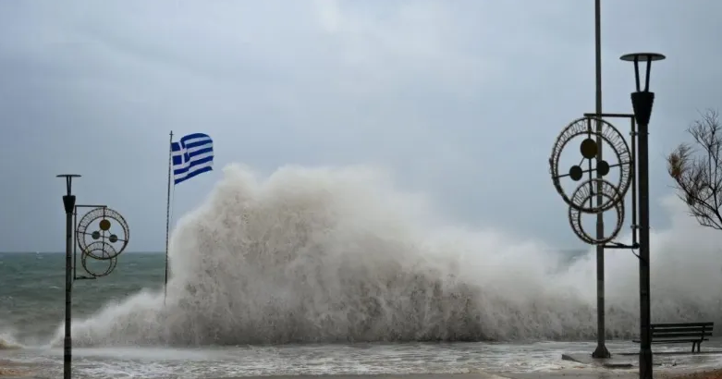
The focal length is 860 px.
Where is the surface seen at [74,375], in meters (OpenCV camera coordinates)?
(-5.85, 3.80, 17.37)

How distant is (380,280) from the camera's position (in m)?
27.8

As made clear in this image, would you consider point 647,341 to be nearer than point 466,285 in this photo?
Yes

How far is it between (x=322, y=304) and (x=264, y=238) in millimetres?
3137

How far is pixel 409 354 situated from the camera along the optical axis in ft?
71.4

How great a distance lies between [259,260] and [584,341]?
1055cm

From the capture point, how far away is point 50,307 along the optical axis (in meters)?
41.7

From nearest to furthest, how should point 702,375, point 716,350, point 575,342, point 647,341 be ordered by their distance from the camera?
point 647,341 → point 702,375 → point 716,350 → point 575,342

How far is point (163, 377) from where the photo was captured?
1699 centimetres

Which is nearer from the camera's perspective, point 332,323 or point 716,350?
point 716,350

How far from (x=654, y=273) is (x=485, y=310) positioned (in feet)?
27.9

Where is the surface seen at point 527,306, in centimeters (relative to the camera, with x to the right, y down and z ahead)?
(549, 386, 2822)

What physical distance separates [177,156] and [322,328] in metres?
6.85

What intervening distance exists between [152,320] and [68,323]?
12.8m

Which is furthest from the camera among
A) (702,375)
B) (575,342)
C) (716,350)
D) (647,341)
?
(575,342)

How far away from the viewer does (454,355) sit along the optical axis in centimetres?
2148

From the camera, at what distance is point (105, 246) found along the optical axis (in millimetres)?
14292

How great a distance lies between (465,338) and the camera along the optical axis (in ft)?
88.3

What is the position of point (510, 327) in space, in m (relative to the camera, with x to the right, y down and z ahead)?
(4.80, 4.43, 27.40)

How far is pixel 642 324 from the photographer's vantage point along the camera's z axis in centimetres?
924

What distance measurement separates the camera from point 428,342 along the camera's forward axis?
2589 cm

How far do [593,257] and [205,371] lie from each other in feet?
67.2
